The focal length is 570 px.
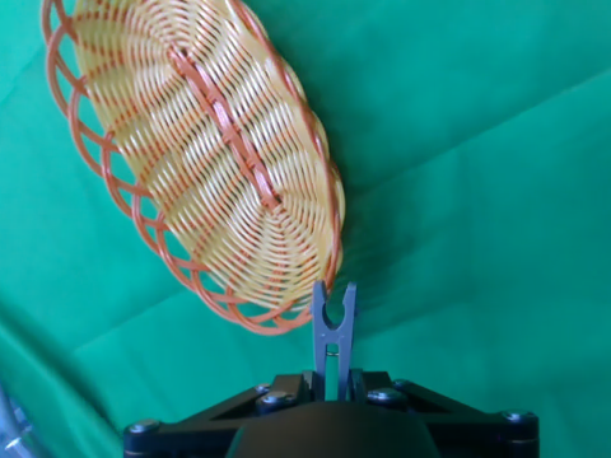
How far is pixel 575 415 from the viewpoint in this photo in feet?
0.908

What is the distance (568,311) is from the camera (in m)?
0.257

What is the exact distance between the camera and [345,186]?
0.296 m

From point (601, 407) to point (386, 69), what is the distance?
18.9cm

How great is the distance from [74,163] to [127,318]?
12.5cm

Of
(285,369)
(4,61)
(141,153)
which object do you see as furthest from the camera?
(4,61)

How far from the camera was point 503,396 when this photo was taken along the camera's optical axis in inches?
11.63

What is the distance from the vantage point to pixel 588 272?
24.5cm

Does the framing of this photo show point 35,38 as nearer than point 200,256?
No

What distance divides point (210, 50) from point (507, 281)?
187 mm

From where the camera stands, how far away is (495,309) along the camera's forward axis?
0.910ft

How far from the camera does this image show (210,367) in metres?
0.424

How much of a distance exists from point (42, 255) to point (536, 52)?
0.409m

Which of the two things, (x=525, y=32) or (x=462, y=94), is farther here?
(x=462, y=94)

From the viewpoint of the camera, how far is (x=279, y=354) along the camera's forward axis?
0.378m

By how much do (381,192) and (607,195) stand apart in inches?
4.06

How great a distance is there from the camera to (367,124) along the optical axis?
0.275 metres

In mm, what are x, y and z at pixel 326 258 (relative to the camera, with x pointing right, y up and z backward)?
(10, -15, -283)

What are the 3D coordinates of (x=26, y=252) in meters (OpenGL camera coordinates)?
(-0.231, -0.019, -0.495)

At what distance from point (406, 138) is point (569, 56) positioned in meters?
0.078

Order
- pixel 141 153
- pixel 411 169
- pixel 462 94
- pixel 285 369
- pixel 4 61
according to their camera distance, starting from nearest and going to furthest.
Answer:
pixel 462 94, pixel 411 169, pixel 141 153, pixel 285 369, pixel 4 61

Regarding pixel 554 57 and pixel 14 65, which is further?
pixel 14 65

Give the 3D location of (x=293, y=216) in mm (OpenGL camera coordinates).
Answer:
(-6, 7, -309)
